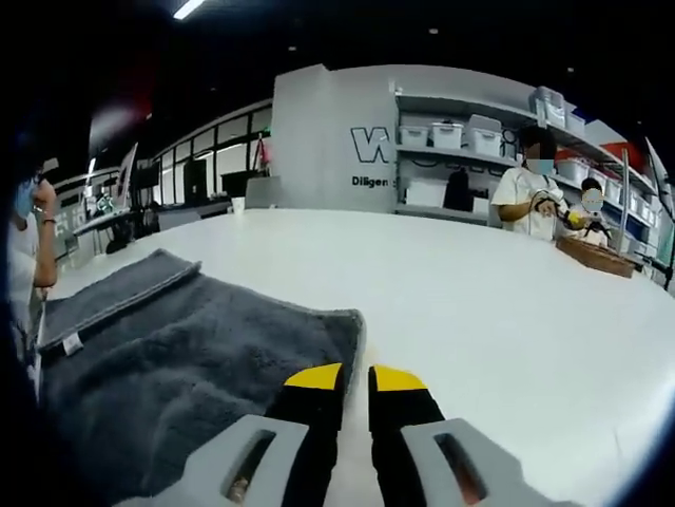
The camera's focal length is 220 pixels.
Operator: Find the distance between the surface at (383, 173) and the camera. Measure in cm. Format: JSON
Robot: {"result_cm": 250.4}
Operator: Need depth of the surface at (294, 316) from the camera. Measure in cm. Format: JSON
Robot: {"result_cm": 21.2}
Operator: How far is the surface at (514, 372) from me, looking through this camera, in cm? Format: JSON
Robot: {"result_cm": 13.5}
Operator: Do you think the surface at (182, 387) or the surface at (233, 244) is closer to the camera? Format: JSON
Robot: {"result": "surface at (182, 387)"}
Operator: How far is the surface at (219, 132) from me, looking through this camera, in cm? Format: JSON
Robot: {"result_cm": 350.4}
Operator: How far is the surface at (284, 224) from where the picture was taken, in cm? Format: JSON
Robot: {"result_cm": 73.3}
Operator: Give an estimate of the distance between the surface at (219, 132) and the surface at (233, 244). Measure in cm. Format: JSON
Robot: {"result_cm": 467.9}
